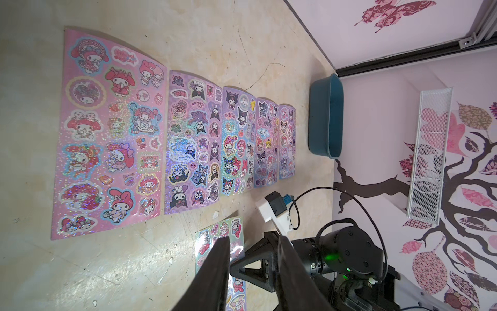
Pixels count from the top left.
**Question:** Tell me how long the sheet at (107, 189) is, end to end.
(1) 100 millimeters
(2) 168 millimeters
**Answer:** 2

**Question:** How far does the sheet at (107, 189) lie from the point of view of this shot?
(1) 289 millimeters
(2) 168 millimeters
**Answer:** 2

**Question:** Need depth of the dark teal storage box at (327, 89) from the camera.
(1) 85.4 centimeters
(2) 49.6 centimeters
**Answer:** 2

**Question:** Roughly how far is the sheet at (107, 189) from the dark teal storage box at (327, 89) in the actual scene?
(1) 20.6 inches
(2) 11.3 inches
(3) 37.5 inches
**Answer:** 1

